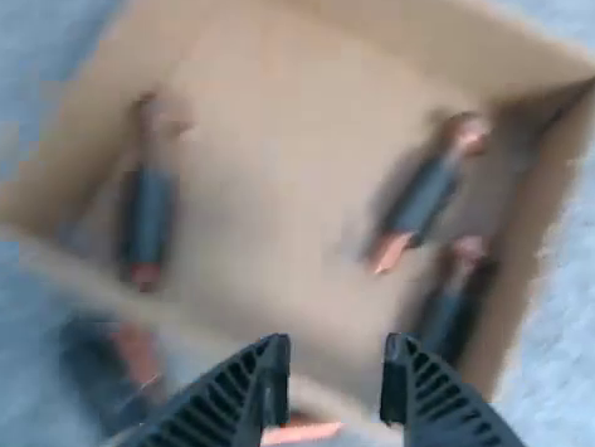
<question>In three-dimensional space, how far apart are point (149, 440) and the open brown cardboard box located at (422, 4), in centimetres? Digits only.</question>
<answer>17.7</answer>
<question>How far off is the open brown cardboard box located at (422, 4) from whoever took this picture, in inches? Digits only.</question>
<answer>8.2</answer>
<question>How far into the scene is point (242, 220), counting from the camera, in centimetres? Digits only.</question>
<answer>22.2</answer>
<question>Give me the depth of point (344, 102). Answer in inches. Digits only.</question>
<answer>9.3</answer>
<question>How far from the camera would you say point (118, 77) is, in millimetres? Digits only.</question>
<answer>200</answer>
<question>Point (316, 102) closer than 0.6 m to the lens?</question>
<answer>yes</answer>
